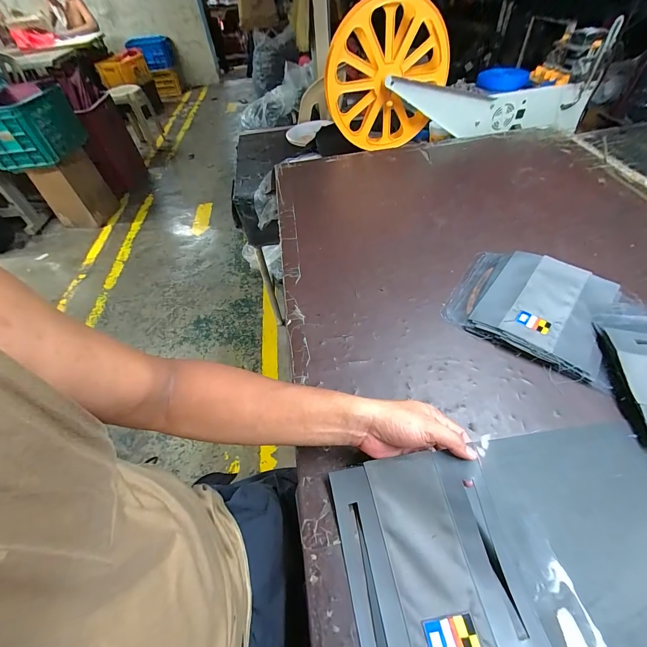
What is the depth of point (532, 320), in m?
0.537
